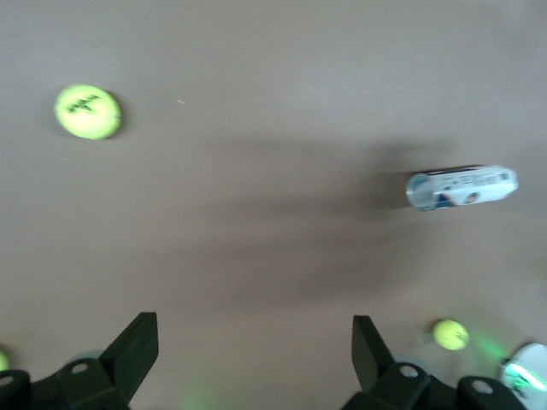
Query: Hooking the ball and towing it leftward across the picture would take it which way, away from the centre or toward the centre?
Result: away from the centre
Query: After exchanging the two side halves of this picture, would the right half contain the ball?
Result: yes
